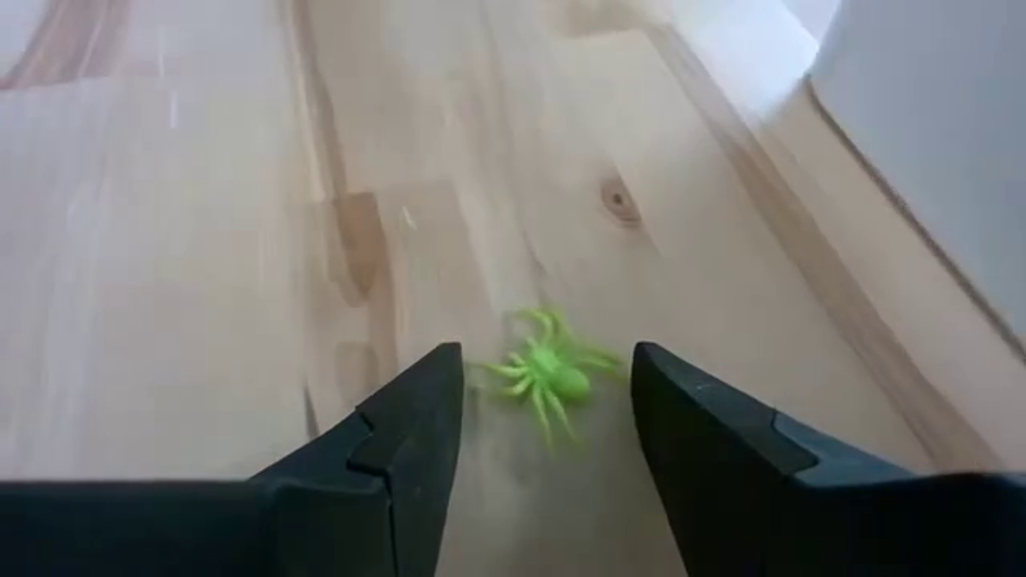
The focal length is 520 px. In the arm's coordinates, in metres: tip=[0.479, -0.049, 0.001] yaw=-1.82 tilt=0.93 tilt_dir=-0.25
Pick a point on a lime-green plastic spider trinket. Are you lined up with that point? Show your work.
Lime-green plastic spider trinket: at (545, 372)
Spot straight below the gripper: (559, 379)
Gap right in the picture ~ -0.002 m
Gap up in the picture ~ 0.001 m
Picture right, in the arm's axes = (cos(yaw), sin(yaw)) = (cos(-1.82), sin(-1.82)) = (-0.247, -0.969)
Picture up, in the arm's axes = (-sin(yaw), cos(yaw)) = (0.969, -0.247)
Move = gap right * picture right + gap up * picture up = -0.002 * (-0.247, -0.969) + 0.001 * (0.969, -0.247) = (0.001, 0.002) m
Goal = tip + move = (0.479, -0.049) + (0.001, 0.002) = (0.480, -0.047) m
Distance to move = sqrt(0.001**2 + 0.002**2) = 0.002 m
Lined up (within 0.02 m)? 0.002 < 0.02, so yes
